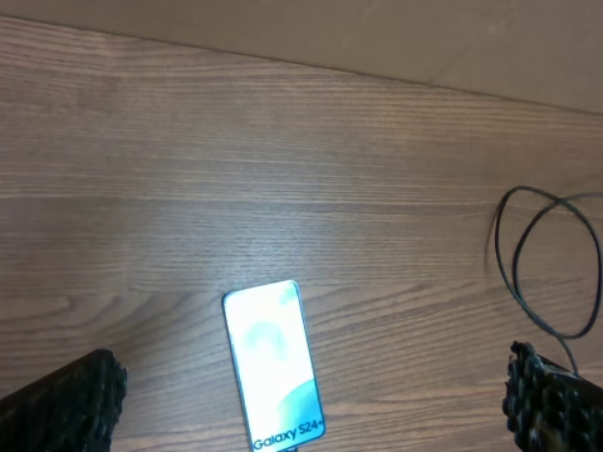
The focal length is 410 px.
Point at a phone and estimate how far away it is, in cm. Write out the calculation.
Position in the image: (280, 396)
Edge pixels: (236, 375), (311, 360)
Size in the image = √((311 − 236)² + (375 − 360)²) = 76 px
Real size ≈ 7.5 cm
Distance from the camera = focal length × real size / size in the image = 410 × 7.5 / 76 = 40.5 cm
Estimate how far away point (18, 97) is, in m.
0.364
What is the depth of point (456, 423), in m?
0.472
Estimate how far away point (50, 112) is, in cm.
37.1
